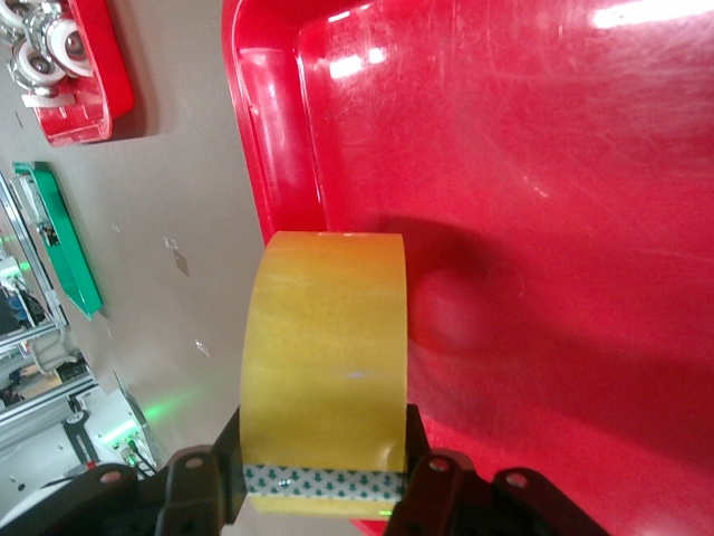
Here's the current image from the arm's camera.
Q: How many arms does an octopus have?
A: An octopus has eight arms.
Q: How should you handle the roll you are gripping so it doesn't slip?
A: Keep a steady, moderate squeeze on both sides of the roll and move it smoothly until it is resting on a surface.
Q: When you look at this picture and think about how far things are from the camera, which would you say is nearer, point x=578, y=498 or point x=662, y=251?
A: point x=662, y=251
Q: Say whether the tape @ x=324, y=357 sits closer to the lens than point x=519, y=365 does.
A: yes
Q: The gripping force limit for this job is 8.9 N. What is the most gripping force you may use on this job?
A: You may use up to 8.9 N of gripping force.
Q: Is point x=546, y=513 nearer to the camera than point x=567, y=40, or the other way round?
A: point x=546, y=513
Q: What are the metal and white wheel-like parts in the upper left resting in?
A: They are in a small red bin.
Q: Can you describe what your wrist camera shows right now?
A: Your dark gripper is holding a roll of yellowish tape by a large, shiny red container. Off to the left, a smaller red bin holding metal and white wheel-like parts and a green tray sit on a greyish surface. Some equipment with metal framing and a green glow is visible at the lower left.
